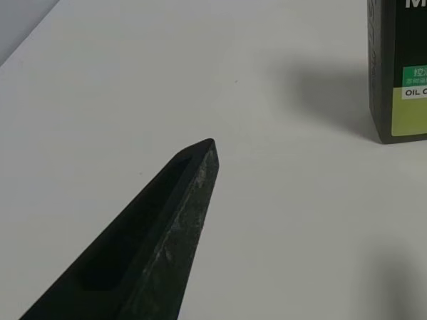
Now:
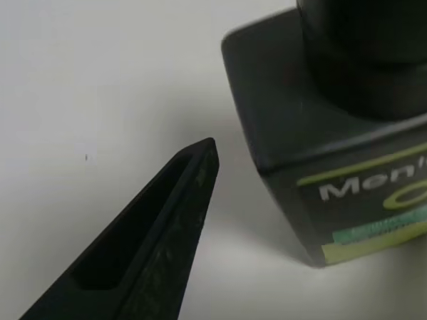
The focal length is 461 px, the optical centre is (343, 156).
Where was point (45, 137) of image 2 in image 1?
[209, 68]
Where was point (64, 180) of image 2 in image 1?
[217, 89]
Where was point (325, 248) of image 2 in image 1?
[395, 95]
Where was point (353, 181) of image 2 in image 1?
out of view
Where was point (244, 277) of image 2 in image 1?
[329, 146]
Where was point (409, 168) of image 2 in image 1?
out of view
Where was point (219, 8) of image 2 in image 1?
[332, 20]
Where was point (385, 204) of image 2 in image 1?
out of view
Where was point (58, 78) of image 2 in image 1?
[223, 43]
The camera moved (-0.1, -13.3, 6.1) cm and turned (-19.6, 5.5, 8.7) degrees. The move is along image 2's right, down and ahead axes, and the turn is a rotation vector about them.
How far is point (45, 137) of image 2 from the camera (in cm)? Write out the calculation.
In image 1: (209, 68)
Lens distortion: small
Without the rotation = (209, 68) rotated by (19.6, -5.5, -8.7) degrees = (110, -91)
Disparity in y = -91 − 137 = -228 px
Pixels from centre = -91 − 156 = -247 px
Depth = (focal length × move down − pixels from centre × move ahead) ÷ disparity = (461 × (-13.3) − (-247) × 6.1) ÷ (-228) = (-6131.3 − (-1506.7)) ÷ (-228) = -4624.6 ÷ (-228) = 20.3 cm
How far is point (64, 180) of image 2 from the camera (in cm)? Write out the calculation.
In image 1: (217, 89)
Lens distortion: small
Without the rotation = (217, 89) rotated by (19.6, -5.5, -8.7) degrees = (127, -65)
Disparity in y = -65 − 180 = -245 px
Pixels from centre = -65 − 156 = -221 px
Depth = (focal length × move down − pixels from centre × move ahead) ÷ disparity = (461 × (-13.3) − (-221) × 6.1) ÷ (-245) = (-6131.3 − (-1348.1)) ÷ (-245) = -4783.2 ÷ (-245) = 19.5 cm
